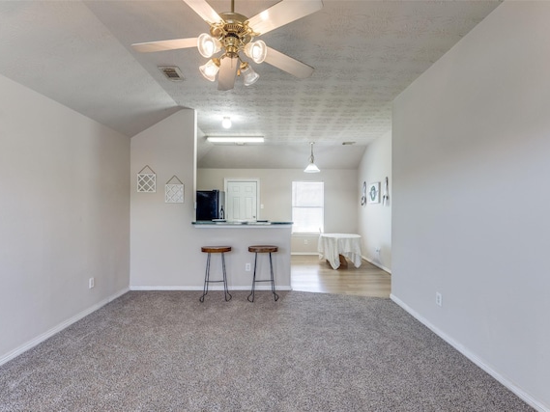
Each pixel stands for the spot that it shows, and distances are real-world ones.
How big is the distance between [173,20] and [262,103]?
5.81 ft

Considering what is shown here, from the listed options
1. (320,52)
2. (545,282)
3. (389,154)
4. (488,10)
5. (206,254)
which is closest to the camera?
(545,282)

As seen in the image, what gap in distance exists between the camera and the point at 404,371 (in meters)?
2.04

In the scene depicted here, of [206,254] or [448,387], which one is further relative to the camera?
[206,254]

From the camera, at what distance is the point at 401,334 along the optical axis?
2639mm

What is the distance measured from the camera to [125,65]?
8.82ft

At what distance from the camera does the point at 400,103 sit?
3.43m

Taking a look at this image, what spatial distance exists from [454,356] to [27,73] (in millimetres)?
4124

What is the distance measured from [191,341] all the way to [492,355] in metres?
2.40

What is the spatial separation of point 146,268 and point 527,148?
442 cm

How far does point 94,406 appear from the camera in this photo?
1.71 metres

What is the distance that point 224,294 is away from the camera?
153 inches

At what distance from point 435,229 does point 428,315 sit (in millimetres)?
886

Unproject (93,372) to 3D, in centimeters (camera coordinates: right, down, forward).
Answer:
(-133, 122, 207)

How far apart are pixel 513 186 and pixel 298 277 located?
3569mm

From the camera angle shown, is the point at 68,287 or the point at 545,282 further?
the point at 68,287

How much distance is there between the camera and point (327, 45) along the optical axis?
93.4 inches

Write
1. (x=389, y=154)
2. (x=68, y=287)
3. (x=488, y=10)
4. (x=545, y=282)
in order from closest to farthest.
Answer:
(x=545, y=282), (x=488, y=10), (x=68, y=287), (x=389, y=154)

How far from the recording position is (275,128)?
4.99 metres

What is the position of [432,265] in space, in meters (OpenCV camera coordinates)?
(1.57, 0.59, 2.73)

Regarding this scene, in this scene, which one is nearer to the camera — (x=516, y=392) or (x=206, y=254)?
(x=516, y=392)

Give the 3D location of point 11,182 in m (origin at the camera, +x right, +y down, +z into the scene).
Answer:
(-2.11, -0.19, 2.27)

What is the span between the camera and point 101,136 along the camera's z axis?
3.45 metres
